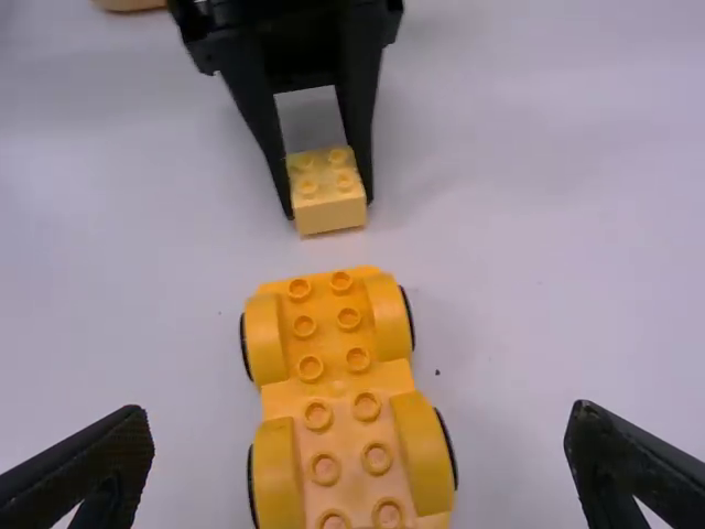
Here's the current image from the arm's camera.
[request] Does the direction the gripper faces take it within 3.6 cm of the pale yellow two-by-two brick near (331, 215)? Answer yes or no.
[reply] Yes
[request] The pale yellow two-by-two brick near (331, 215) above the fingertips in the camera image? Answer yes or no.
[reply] Yes
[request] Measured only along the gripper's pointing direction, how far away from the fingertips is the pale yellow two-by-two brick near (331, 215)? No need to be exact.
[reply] 5 in
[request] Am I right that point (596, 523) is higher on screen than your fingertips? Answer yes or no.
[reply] No
